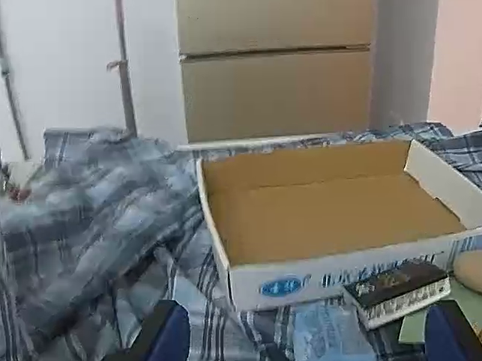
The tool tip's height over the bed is 0.104 meters.
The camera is 0.188 meters above the bed.
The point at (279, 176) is 0.000 meters above the bed.
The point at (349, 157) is 0.023 meters above the bed.
